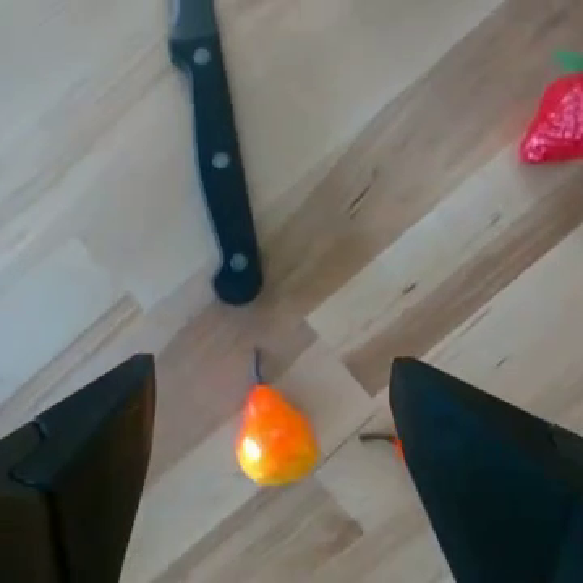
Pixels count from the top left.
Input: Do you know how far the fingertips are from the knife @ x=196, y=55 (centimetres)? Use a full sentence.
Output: The gap from the gripper tips to the knife is around 14.9cm.
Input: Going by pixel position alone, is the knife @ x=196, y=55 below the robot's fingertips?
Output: No.
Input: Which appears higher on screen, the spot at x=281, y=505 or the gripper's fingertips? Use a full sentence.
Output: The gripper's fingertips are higher in the picture.
